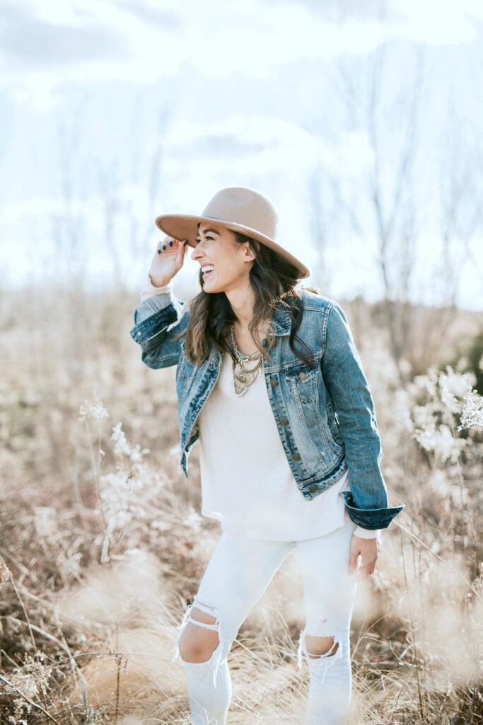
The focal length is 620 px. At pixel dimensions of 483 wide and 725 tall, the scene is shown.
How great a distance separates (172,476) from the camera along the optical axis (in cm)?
518

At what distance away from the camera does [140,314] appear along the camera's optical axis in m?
2.48

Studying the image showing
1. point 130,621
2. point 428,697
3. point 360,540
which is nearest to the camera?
point 360,540

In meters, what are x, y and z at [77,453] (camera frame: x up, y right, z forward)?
(-0.83, -1.50, 5.64)

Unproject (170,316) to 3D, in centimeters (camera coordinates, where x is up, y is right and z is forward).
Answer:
(19, -29, 252)

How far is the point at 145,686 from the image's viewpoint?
2684mm

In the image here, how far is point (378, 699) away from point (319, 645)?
0.67 meters

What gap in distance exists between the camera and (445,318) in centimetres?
1000

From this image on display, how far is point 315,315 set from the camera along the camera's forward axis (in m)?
2.17

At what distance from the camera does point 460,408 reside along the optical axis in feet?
8.39

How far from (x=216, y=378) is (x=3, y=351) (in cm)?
1305

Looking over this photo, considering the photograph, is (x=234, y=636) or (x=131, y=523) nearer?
(x=234, y=636)

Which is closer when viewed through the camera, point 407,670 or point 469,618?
point 469,618

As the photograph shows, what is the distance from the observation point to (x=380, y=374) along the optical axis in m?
7.00

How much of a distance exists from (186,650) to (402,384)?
6.49 m

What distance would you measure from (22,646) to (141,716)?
0.84 metres

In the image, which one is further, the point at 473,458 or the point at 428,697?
the point at 473,458

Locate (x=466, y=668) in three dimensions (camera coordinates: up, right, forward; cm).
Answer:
(-120, 88, 242)

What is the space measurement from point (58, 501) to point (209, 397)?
3702mm

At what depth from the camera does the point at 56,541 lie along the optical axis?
162 inches

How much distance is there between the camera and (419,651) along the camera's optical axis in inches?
106

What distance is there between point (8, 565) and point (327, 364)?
99.9 inches

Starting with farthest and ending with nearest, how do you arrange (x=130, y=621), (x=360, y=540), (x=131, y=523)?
1. (x=131, y=523)
2. (x=130, y=621)
3. (x=360, y=540)
